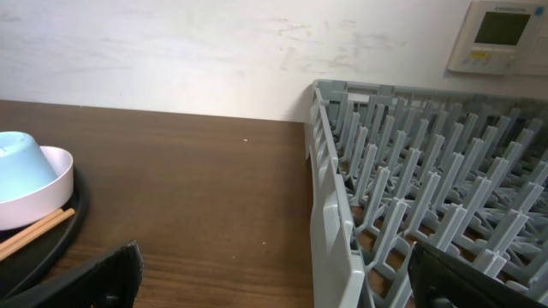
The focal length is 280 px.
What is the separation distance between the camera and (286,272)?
11.47 inches

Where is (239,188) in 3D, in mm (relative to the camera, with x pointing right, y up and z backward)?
(-47, -53, -409)

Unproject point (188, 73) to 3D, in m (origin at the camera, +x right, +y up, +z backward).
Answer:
(-0.174, 0.168, -0.583)

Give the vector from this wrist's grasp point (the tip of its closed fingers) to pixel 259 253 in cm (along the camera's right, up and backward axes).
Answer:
(-1.4, -7.8, -21.5)

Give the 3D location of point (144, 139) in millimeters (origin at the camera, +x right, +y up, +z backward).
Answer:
(-236, 24, -513)

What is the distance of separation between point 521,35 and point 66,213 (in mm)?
807

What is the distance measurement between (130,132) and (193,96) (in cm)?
15.1

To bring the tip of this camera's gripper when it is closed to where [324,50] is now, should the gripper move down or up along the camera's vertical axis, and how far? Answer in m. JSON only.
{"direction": "up", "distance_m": 0.240}

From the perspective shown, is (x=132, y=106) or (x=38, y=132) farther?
(x=132, y=106)

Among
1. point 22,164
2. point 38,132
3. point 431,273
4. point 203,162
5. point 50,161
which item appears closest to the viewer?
point 431,273

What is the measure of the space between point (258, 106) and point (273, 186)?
25.3 cm

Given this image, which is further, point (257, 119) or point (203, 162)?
point (257, 119)

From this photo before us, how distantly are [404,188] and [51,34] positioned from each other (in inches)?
27.84

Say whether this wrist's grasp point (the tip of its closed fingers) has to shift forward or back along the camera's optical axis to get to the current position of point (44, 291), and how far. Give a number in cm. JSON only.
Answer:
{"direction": "back", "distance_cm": 3.5}

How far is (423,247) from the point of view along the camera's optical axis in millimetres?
88

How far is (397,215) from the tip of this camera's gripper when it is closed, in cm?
19.9

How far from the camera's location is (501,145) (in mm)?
563

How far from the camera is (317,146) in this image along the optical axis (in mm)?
382

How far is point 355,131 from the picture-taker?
1.648ft

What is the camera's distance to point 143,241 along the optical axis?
1.024ft

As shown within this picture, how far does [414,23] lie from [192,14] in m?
0.43

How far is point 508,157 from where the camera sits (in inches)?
15.99

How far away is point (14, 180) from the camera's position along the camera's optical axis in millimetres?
308

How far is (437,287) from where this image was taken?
0.08 m

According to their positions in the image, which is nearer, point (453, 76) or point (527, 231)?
point (527, 231)

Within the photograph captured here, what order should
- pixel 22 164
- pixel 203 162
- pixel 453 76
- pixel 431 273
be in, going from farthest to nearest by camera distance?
pixel 453 76 > pixel 203 162 > pixel 22 164 > pixel 431 273

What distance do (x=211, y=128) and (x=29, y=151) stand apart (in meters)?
0.31
